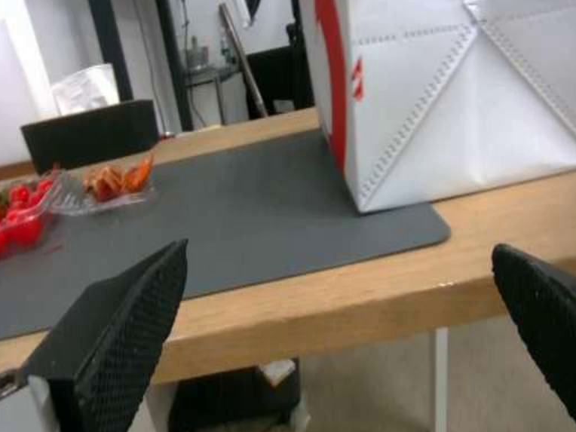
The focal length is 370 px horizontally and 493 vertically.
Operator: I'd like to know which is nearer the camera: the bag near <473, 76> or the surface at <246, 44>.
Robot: That would be the bag near <473, 76>.
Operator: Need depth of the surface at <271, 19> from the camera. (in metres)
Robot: I'd say 2.699 m.
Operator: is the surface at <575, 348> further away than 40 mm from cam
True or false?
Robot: true
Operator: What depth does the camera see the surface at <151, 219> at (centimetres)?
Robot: Somewhere near 39.6 cm.
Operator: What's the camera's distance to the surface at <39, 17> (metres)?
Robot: About 0.825 m.
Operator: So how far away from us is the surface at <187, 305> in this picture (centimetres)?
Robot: Somewhere near 24.0 cm.
